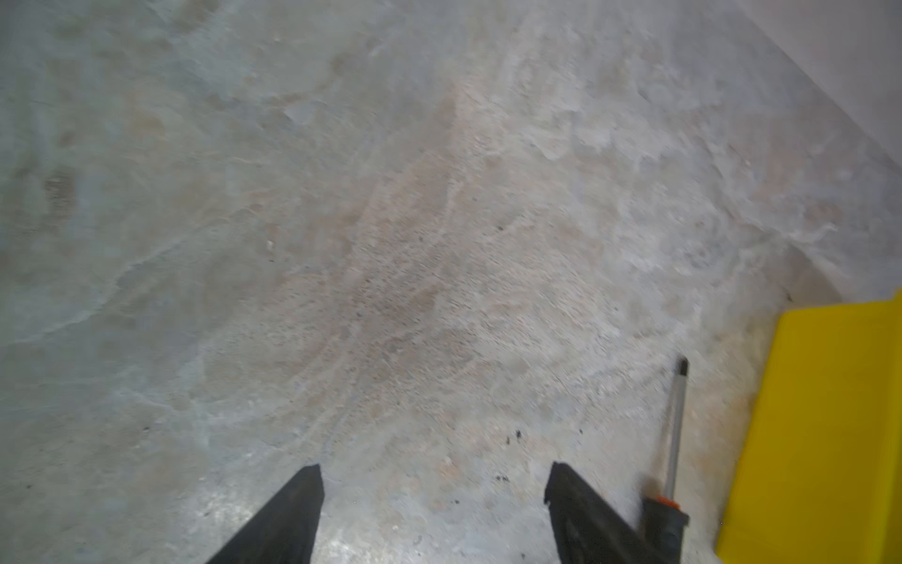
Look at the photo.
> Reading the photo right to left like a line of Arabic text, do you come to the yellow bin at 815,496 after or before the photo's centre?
before
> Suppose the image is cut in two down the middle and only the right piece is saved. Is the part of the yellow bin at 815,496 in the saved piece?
yes
